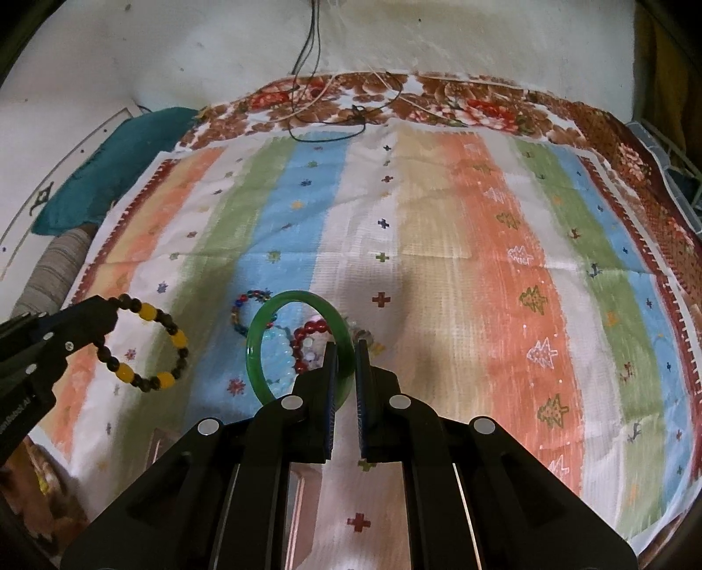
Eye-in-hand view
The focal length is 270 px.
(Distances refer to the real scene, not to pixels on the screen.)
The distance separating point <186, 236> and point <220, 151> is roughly thirty-three centimetres.
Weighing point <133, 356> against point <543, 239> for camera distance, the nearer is point <133, 356>.
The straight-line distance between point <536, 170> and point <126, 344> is eighty centimetres.
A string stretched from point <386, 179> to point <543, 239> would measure twenty-seven centimetres.
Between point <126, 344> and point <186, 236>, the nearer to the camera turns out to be point <126, 344>.
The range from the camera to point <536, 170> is forty-two centimetres.
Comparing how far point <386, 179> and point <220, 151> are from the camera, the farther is point <220, 151>.
